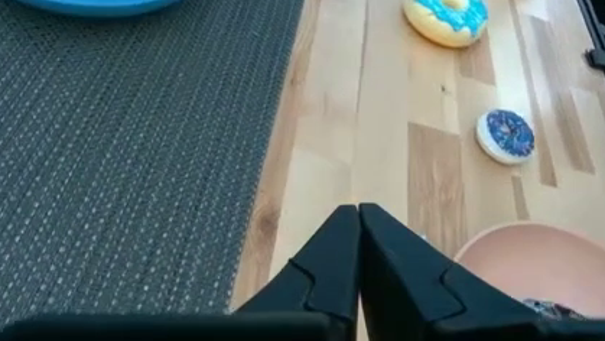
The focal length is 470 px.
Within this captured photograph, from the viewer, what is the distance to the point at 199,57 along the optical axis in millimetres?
350

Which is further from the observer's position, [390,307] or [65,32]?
[65,32]

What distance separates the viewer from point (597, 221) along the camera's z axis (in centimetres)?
37.0

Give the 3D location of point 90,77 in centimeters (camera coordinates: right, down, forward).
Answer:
(-14.2, -6.3, 31.4)

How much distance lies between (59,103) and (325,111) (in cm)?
18.1

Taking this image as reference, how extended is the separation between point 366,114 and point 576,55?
295mm

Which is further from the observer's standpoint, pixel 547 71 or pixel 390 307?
pixel 547 71

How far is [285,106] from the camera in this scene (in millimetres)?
348

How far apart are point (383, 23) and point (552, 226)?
0.231 metres

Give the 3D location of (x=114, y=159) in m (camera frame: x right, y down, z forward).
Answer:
(-0.114, -0.007, 0.288)

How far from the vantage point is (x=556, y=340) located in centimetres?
3.5

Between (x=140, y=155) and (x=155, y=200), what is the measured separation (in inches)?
1.29

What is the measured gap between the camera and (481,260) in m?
0.304

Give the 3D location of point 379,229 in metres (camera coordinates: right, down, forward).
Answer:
(0.015, 0.011, 0.090)

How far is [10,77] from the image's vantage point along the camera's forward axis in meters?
0.298

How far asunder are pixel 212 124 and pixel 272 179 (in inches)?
2.22

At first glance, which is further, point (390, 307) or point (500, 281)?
point (500, 281)

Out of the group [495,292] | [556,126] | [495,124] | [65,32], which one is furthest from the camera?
[556,126]

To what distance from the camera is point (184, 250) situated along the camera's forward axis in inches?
10.65

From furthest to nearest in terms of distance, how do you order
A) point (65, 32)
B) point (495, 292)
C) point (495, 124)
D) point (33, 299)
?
1. point (495, 124)
2. point (65, 32)
3. point (33, 299)
4. point (495, 292)

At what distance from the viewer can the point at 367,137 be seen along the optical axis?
1.158 feet

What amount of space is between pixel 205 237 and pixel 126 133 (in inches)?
3.39

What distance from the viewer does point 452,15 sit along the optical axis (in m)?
0.423
